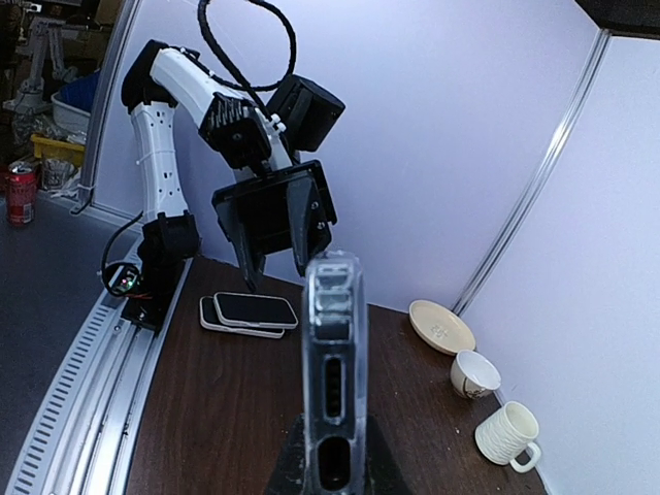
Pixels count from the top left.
the camera and the point at (407, 460) less than 100 cm apart? Yes or no? -> Yes.
How long would a straight line from the point at (525, 332) to the point at (407, 460) be in cm? -> 44.7 cm.
What's the camera's distance to the point at (104, 124) in cm? -> 59.6 cm.
does the camera sit more than 100 cm from the point at (120, 57)
Yes or no? -> No.
Quick one: the point at (525, 332) nearer the lens than the point at (268, 407)? Yes or no? -> No.
The point at (526, 299) — depth in cm? -> 75.8 cm.
depth of the point at (98, 198)
[cm] -> 66.8 cm.
